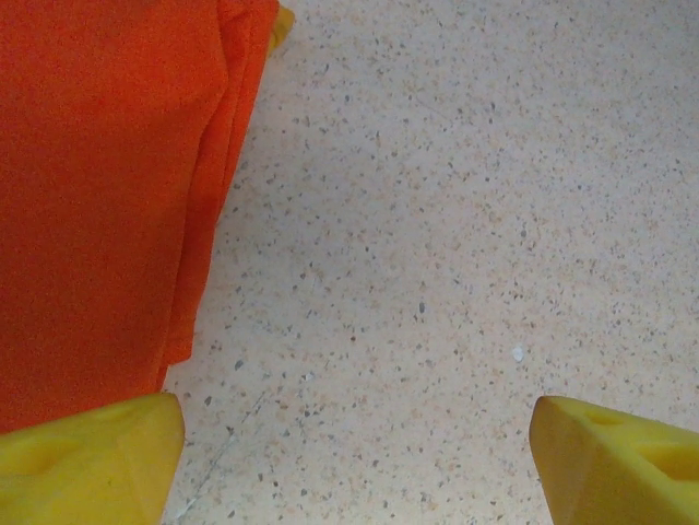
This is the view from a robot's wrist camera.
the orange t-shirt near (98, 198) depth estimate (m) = 0.144
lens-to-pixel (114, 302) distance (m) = 0.143
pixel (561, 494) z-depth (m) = 0.081
